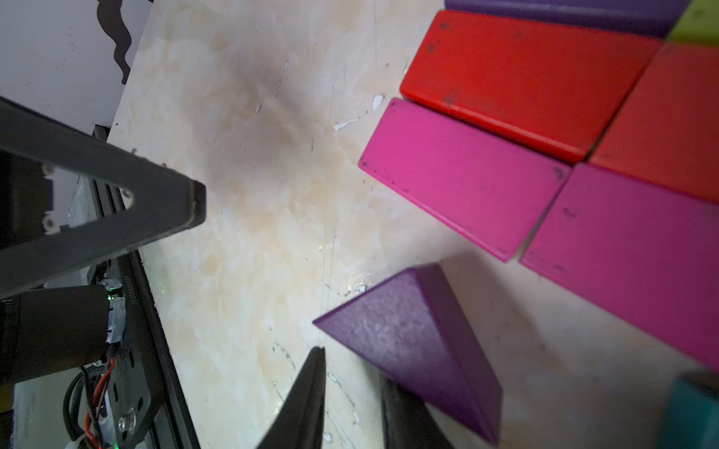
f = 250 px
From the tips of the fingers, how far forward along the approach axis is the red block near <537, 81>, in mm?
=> 18 millimetres in the pointing direction.
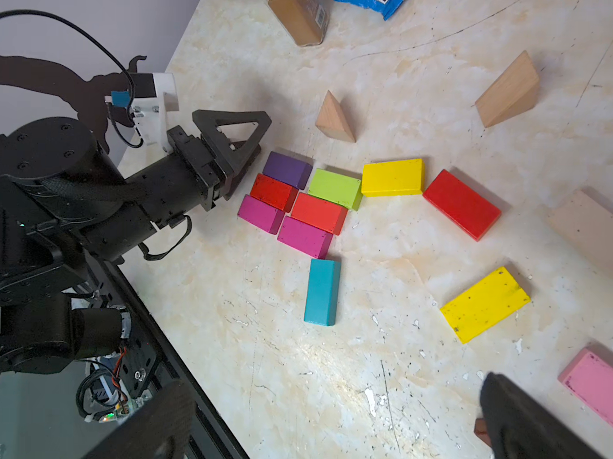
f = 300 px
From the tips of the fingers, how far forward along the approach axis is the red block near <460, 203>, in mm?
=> 182 millimetres in the pointing direction.
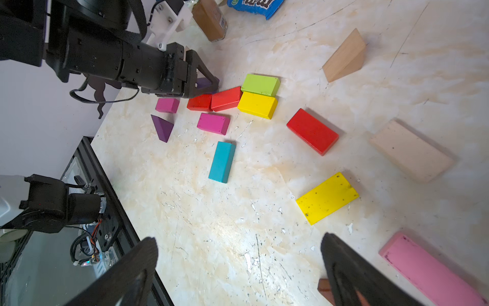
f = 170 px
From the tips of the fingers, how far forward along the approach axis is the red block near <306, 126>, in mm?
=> 156 millimetres in the pointing direction.
